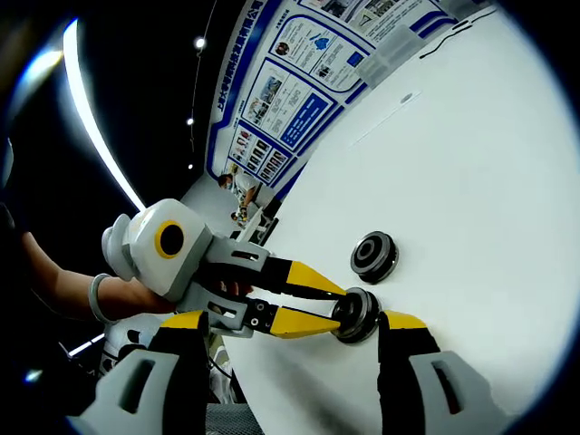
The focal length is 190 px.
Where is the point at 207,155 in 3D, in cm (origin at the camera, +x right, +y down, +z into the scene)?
(-194.0, -157.0, 385.9)

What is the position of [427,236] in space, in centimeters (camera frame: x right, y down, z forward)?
(10.6, 0.9, 12.5)

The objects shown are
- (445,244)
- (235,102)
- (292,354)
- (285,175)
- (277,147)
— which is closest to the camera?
(445,244)

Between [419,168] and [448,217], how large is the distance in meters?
0.088

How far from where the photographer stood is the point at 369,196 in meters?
0.246

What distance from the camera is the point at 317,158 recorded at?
0.831 metres

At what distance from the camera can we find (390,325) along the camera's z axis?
10.8 cm

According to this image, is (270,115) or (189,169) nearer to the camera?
(270,115)

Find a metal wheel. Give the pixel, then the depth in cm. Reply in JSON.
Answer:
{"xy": [358, 314], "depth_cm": 11.9}

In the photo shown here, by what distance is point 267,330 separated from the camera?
0.119 meters

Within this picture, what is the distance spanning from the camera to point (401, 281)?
4.92 inches

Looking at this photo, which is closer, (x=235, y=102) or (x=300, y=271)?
(x=300, y=271)

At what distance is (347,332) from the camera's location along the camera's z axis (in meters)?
0.116

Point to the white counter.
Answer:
(470, 180)

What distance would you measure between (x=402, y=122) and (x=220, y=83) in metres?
2.990

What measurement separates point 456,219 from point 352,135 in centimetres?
51.7

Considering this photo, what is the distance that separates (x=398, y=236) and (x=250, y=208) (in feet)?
8.065

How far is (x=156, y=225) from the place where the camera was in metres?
0.114

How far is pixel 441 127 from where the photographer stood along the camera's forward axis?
0.163 meters
